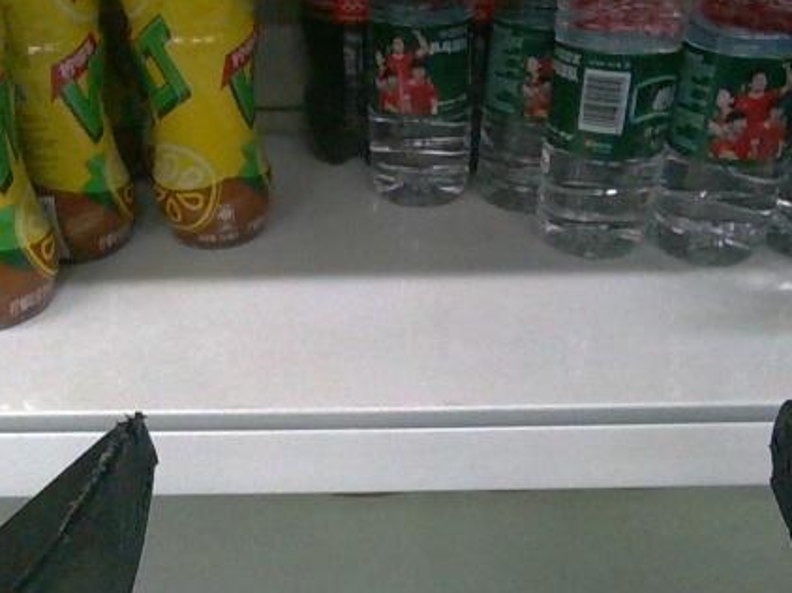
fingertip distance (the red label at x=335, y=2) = 422 mm
